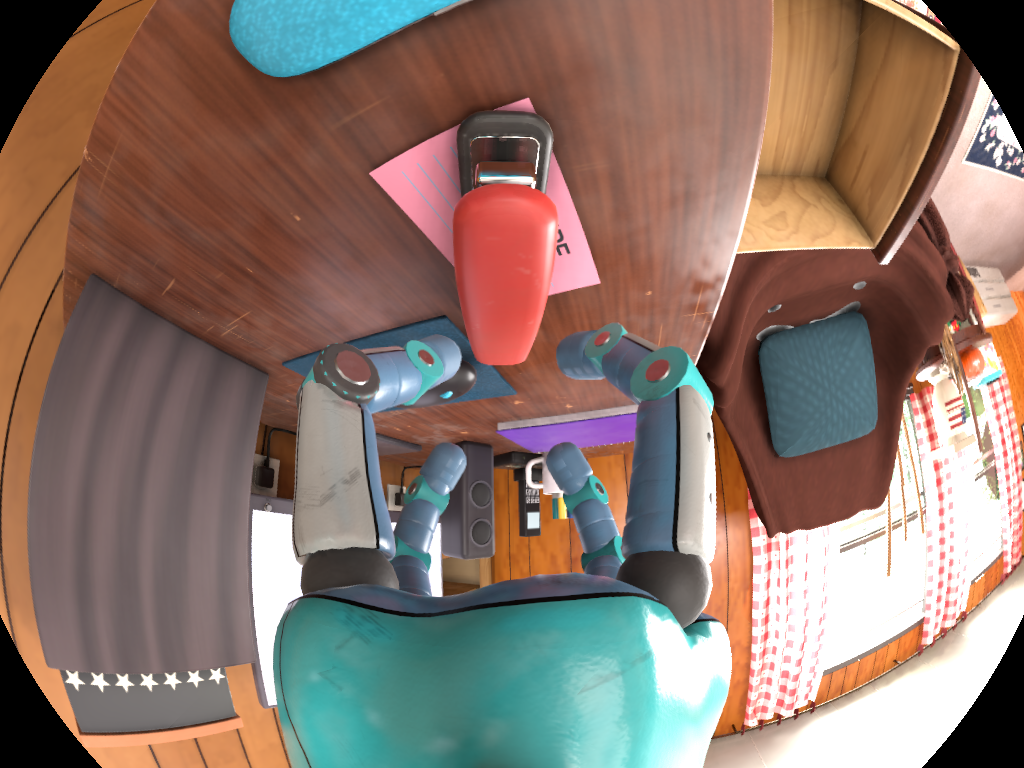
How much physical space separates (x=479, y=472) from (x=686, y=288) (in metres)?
0.489

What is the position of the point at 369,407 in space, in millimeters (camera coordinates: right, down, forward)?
(-32, 5, 71)

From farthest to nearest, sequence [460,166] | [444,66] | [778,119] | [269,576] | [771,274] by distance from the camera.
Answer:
1. [771,274]
2. [269,576]
3. [778,119]
4. [460,166]
5. [444,66]

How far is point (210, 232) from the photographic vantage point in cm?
13.0

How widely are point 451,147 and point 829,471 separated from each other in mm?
1252

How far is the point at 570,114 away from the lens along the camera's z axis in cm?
10.2

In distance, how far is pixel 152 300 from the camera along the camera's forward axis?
0.546 ft

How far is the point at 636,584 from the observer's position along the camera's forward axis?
0.134 feet

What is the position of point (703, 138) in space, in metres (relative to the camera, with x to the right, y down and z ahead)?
(0.084, -0.107, 0.104)

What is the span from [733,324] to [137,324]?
883 millimetres

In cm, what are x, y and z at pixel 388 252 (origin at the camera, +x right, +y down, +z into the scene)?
(-7.0, -7.5, 17.4)

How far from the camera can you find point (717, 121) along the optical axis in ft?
0.308

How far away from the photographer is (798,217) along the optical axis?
0.695 ft

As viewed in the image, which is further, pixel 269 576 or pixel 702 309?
pixel 269 576

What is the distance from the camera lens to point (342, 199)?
0.442ft

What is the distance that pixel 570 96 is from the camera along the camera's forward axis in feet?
0.311

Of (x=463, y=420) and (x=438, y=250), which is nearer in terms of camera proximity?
(x=438, y=250)

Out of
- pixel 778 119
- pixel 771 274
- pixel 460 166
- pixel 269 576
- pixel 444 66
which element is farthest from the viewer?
pixel 771 274

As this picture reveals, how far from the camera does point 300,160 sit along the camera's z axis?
10.8 centimetres

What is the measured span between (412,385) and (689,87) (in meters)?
0.149

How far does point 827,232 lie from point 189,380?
2.030 ft

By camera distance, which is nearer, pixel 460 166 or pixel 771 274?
pixel 460 166

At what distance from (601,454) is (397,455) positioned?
503 mm
